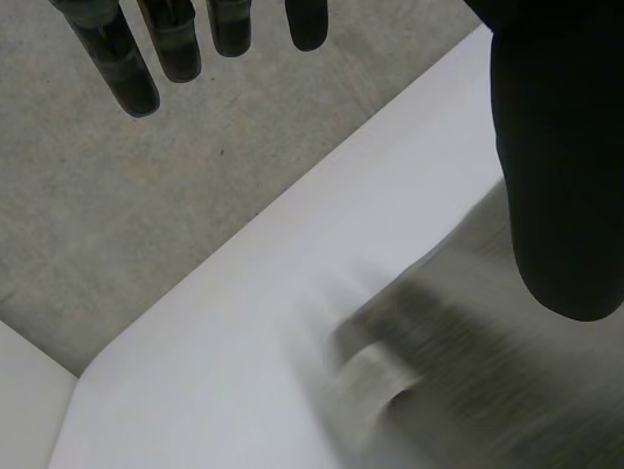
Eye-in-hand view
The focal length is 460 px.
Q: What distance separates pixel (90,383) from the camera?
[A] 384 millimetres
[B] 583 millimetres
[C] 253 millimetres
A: B
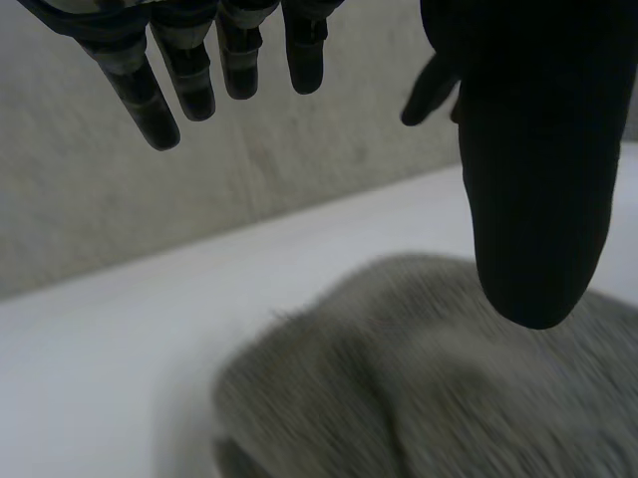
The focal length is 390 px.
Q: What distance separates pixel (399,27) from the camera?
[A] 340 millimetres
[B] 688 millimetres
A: B
